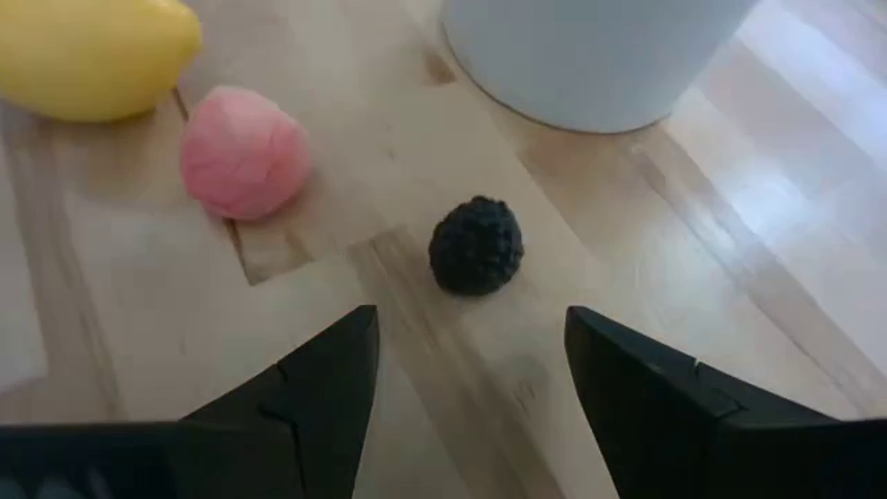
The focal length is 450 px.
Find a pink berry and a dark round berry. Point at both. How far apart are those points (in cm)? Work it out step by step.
Pink berry: at (244, 153), depth: about 10.5 cm
Dark round berry: at (476, 246), depth: about 10.8 cm
Offset across the image: about 5.8 cm
Depth offset = 10.8 - 10.5 = 0.3 cm
Total distance = sqrt(offset across the image^2 + depth offset^2) = sqrt(5.8^2 + 0.3^2) = 5.8 cm
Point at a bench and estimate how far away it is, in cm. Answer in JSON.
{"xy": [776, 194], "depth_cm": 15.3}
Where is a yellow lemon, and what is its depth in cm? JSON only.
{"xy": [90, 51], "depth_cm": 10.6}
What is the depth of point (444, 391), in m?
0.11
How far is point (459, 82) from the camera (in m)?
0.16
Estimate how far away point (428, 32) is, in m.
0.17
